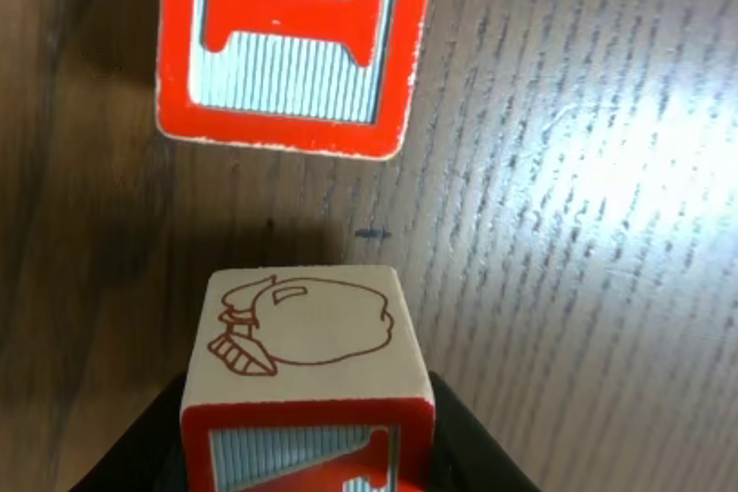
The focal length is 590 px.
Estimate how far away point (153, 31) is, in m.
0.095
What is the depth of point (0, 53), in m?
0.095
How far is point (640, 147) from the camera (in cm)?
10.5
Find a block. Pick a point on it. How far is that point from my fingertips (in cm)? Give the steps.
Where the fingertips would meet: at (297, 403), depth ≈ 9.5 cm
Block: at (309, 409), depth ≈ 6.9 cm
Ahead = object depth - fingertip depth = 6.9 - 9.5 = -2.6 cm
Right of the fingertips ≈ 0.2 cm
Down from the fingertips ≈ -0.8 cm
Distance = √(ahead² + right² + down²) = √((-2.6)² + 0.2² + (-0.8)²) = 2.7 cm
